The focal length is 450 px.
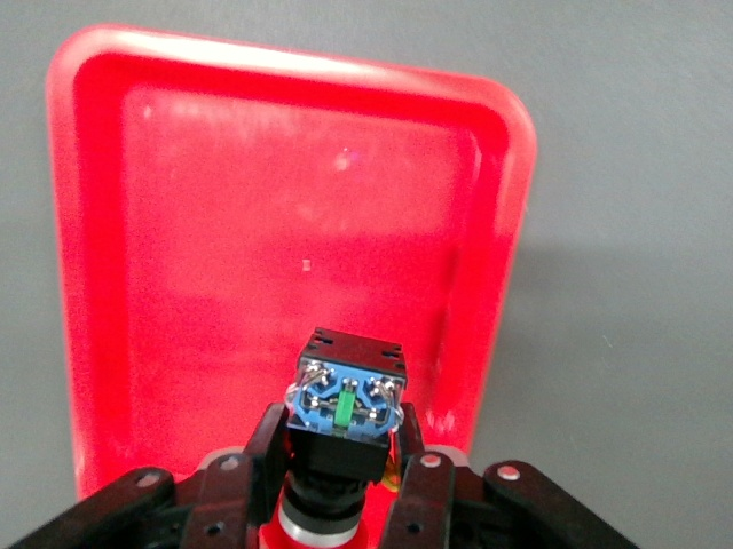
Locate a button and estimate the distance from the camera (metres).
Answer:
[341,412], 0.129 metres

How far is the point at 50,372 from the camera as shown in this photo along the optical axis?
0.299 m

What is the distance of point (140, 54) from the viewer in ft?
0.769

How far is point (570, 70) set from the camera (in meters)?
0.256

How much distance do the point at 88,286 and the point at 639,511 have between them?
1.414 ft

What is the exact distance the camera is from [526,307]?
296 millimetres

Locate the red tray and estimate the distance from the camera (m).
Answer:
(286, 172), 0.268 m

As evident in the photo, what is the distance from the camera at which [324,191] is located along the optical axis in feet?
0.889

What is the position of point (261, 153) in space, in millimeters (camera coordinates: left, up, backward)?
(65, 75, -264)

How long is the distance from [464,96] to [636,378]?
23.1 centimetres

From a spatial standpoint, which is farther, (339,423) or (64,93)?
(64,93)

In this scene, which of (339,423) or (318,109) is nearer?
(339,423)

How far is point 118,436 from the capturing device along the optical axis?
0.311m

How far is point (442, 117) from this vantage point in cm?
25.7

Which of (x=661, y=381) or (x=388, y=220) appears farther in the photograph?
(x=661, y=381)

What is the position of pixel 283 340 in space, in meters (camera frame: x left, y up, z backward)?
(0.058, -0.041, -0.297)

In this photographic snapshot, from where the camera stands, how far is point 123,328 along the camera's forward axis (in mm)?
292

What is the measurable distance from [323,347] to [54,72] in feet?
0.712

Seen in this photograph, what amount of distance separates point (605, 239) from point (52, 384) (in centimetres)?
38.3
